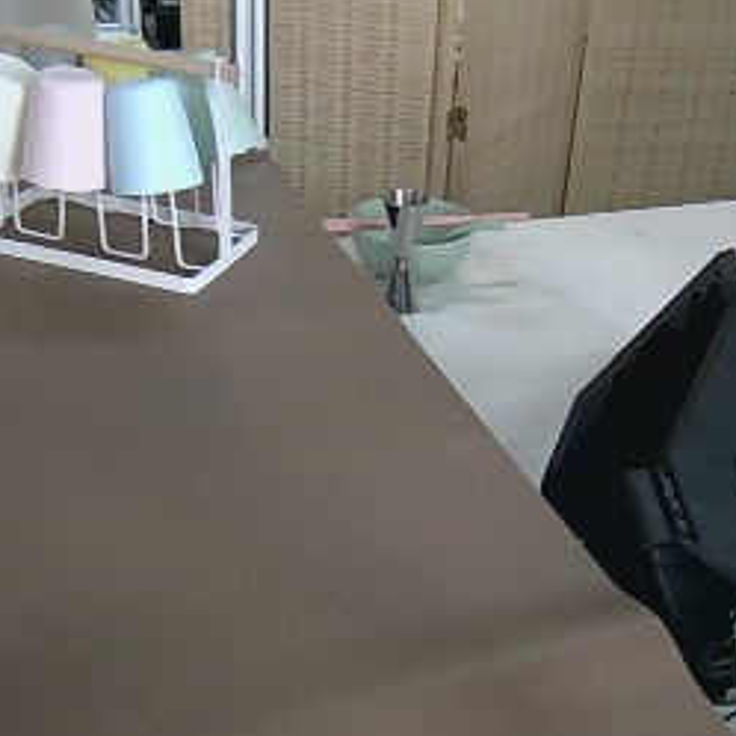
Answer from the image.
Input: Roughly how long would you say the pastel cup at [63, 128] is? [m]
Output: Looks like 0.096 m.
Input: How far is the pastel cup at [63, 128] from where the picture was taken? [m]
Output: 1.082 m, roughly.
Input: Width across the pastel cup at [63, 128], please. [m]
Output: roughly 0.061 m
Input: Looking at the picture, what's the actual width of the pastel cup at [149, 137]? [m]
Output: It's about 0.066 m across.
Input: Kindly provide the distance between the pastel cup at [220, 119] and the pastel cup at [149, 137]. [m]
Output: 0.094 m
